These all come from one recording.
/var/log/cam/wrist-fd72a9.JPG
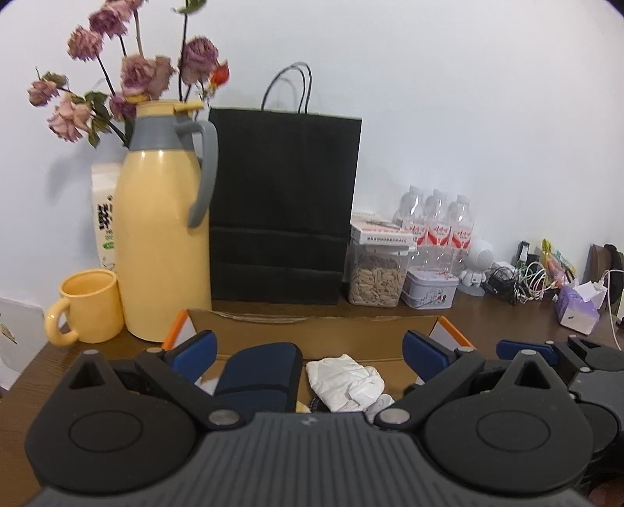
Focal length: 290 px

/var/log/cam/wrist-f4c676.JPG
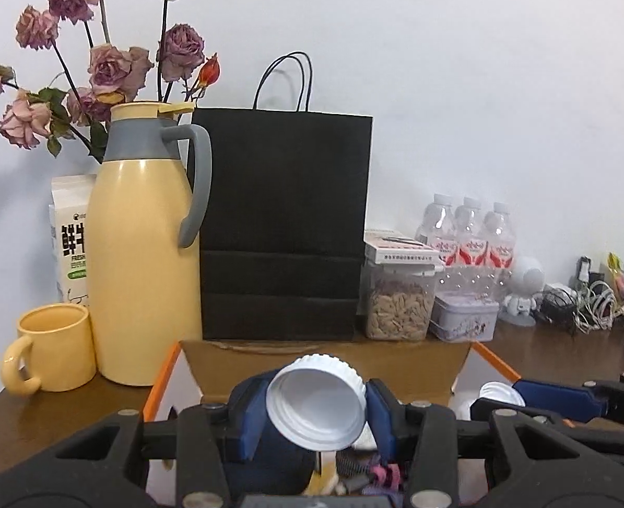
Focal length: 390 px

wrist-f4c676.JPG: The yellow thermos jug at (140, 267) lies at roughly 14.9 in from the camera.
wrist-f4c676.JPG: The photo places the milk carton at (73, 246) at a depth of 17.4 in.
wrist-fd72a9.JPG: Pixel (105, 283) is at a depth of 14.2 in.
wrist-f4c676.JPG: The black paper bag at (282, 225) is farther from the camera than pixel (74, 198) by 4.0 in.
